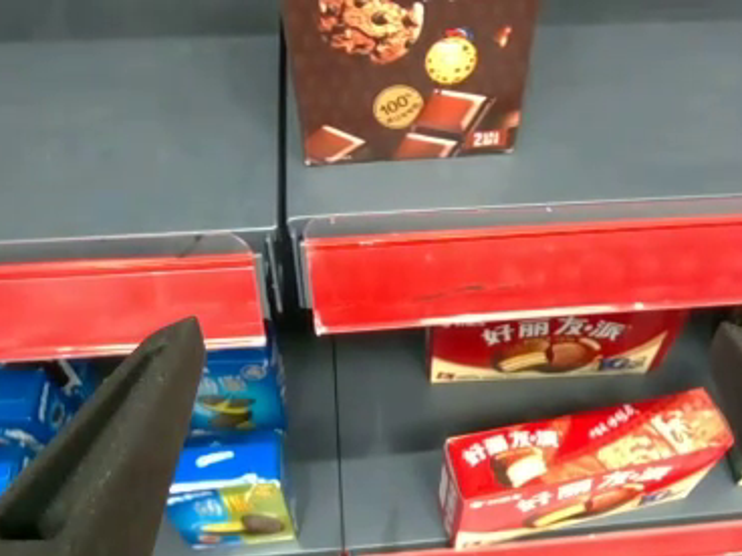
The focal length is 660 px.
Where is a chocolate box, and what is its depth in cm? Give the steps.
Pixel: (410, 69)
Endpoints: (295, 82), (525, 82)
Size in the image = 525 − 295 = 230 px
True size ≈ 10.2 cm
Depth = focal length × true size ÷ size in the image = 660 × 10.2 ÷ 230 = 29.3 cm
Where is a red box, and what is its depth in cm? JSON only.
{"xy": [559, 472], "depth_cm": 56.1}
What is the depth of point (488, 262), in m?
0.302
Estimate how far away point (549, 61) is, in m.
0.356
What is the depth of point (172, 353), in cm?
10.8
